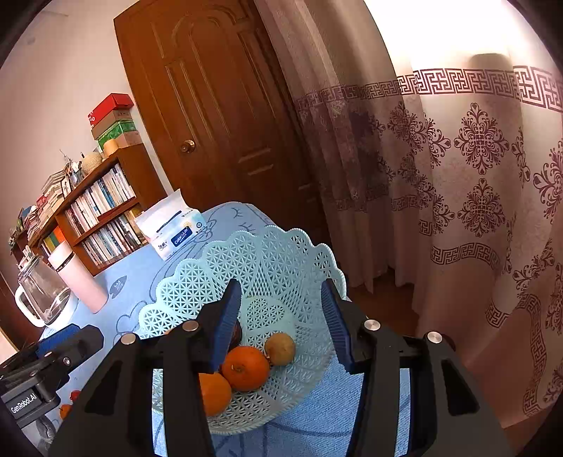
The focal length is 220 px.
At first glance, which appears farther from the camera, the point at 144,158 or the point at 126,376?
the point at 144,158

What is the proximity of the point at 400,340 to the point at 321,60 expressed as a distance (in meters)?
0.72

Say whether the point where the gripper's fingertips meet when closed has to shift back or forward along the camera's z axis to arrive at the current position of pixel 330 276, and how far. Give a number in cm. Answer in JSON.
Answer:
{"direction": "forward", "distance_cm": 3.9}

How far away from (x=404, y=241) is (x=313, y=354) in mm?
752

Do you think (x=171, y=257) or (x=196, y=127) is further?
(x=196, y=127)

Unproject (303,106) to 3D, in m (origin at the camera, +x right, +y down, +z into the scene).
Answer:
(0.092, -0.463, 0.711)

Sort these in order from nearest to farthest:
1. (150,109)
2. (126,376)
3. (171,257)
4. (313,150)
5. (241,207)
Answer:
(126,376), (171,257), (241,207), (313,150), (150,109)

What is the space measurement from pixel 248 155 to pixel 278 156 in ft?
0.51

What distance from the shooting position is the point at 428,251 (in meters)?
0.53

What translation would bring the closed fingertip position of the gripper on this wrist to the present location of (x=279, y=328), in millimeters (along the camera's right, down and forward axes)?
(-1, 56, 61)

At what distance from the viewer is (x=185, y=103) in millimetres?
904

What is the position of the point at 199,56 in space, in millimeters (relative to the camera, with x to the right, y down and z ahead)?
(-409, -896, 785)

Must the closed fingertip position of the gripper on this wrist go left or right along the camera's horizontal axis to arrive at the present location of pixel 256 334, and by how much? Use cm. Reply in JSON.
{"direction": "left", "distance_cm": 2.3}

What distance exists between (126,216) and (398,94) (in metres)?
1.35

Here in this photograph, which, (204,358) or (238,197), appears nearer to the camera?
(204,358)

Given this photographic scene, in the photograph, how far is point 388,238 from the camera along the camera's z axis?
2.655 feet

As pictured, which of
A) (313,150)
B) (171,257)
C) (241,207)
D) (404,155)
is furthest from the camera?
(313,150)

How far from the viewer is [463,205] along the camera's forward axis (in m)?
0.34

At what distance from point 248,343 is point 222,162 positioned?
1.04 m

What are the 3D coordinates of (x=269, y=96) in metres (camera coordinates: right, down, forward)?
(-0.052, -0.671, 0.936)

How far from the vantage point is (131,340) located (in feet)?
0.20

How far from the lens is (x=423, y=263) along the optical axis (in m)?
0.57

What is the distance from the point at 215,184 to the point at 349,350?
115.7 cm

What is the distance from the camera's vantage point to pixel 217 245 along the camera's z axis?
0.26m

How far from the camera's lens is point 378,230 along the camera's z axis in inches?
31.45

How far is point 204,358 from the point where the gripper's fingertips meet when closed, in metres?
0.07

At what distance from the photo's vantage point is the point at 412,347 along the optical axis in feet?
0.21
